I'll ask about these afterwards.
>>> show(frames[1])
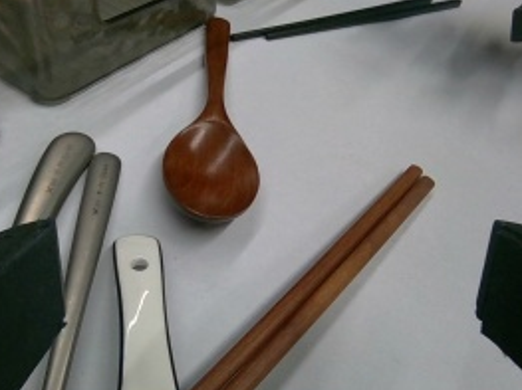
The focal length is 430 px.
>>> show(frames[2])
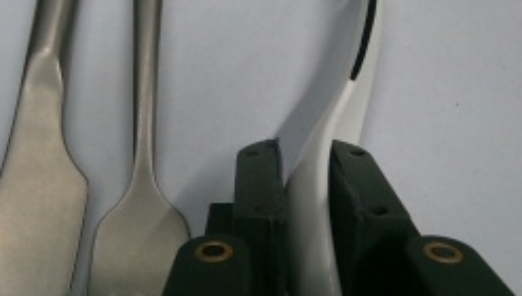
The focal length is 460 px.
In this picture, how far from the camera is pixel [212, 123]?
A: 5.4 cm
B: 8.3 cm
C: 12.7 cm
C
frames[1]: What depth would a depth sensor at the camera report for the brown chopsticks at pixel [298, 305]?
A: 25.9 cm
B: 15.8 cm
B
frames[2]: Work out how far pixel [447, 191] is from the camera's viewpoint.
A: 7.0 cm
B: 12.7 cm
B
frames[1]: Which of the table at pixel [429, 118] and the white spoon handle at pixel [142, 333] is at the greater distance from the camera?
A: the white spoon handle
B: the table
B
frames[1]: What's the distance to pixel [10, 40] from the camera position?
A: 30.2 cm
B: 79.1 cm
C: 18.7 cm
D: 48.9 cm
C
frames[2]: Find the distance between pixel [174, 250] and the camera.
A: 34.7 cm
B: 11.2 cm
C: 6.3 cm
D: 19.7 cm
B
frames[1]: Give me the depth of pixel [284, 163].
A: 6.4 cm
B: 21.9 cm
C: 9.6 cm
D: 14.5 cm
B
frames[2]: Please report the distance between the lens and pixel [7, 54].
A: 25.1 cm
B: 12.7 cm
B
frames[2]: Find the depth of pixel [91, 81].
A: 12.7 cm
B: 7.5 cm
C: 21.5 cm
A
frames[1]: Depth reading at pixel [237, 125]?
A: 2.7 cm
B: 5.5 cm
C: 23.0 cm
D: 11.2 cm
C
